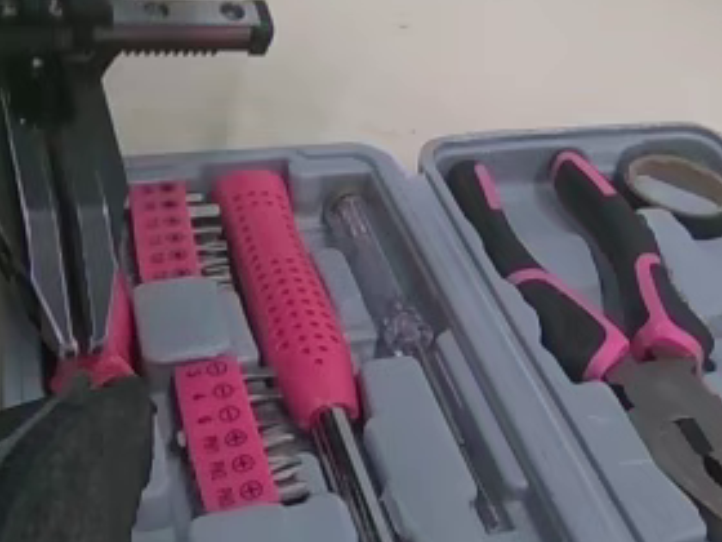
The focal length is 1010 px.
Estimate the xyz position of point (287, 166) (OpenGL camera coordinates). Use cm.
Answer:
(-2.1, 3.2, -30.9)

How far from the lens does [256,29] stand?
26.9cm

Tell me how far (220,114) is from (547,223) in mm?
121

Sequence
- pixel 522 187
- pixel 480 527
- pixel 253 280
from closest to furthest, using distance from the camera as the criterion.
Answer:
pixel 480 527, pixel 253 280, pixel 522 187

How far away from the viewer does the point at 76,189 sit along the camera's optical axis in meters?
0.23

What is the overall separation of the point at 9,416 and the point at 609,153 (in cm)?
28.9

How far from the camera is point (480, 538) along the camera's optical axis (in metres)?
0.21

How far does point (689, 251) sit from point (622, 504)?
110 mm

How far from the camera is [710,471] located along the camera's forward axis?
0.23 metres

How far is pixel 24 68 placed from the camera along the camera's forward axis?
0.786ft

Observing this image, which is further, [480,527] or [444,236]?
[444,236]

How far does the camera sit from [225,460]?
0.22 meters

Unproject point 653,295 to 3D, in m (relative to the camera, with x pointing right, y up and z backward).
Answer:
(0.081, -0.007, -0.273)

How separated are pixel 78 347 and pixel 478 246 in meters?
0.12

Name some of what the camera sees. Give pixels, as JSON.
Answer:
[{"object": "pink handle", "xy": [99, 362]}]

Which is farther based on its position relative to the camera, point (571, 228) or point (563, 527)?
point (571, 228)

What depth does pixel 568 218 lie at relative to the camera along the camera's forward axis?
31.7cm

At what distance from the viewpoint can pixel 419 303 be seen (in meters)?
0.28
